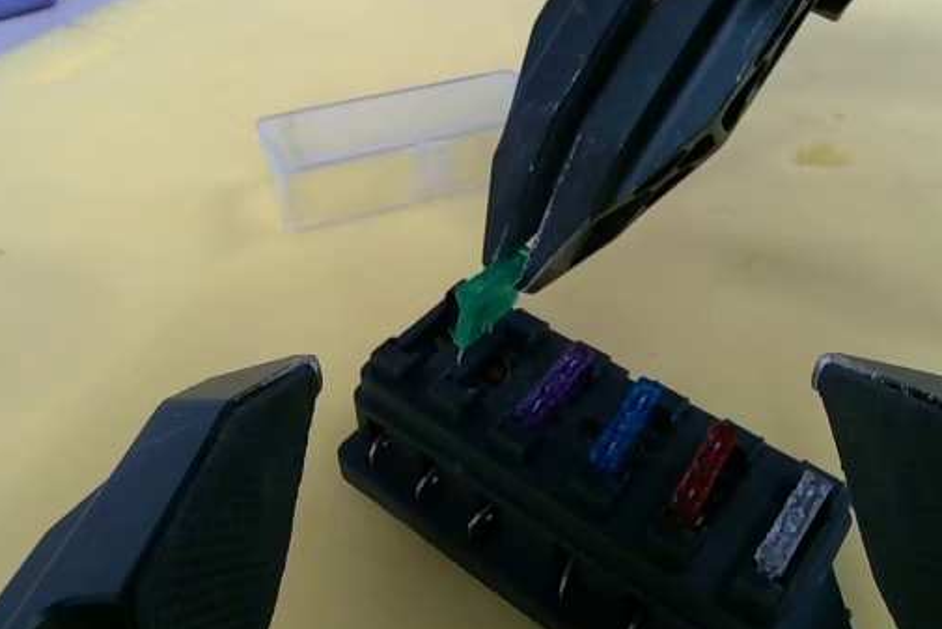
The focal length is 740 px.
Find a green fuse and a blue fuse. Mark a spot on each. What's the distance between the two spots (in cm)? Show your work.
Green fuse: at (493, 297), depth: about 12.5 cm
Blue fuse: at (627, 424), depth: about 12.9 cm
Gap across the image: about 3.2 cm
Depth gap = 12.9 - 12.5 = 0.4 cm
Total distance = sqrt(gap across the image^2 + depth gap^2) = sqrt(3.2^2 + 0.4^2) = 3.2 cm
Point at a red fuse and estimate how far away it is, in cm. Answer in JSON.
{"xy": [707, 465], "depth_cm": 12.3}
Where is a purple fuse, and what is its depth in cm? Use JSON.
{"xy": [553, 385], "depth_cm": 13.6}
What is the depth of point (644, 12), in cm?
11.8
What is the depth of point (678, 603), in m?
0.11
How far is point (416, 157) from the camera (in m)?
0.24
